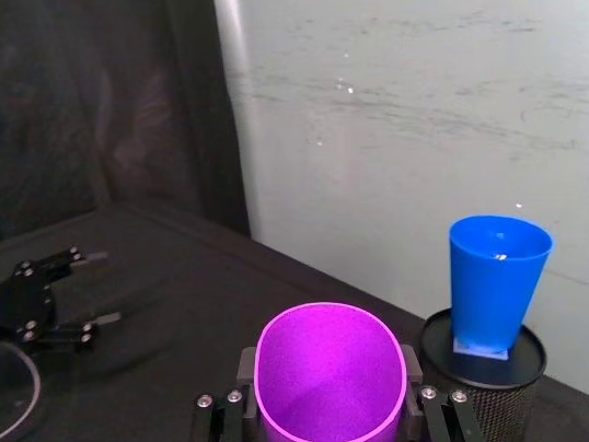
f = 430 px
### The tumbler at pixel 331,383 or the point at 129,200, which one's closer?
the tumbler at pixel 331,383

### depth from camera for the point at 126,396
40.4 cm

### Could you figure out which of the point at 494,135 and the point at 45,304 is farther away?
the point at 494,135

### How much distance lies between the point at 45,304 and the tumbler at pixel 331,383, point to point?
29.6 cm

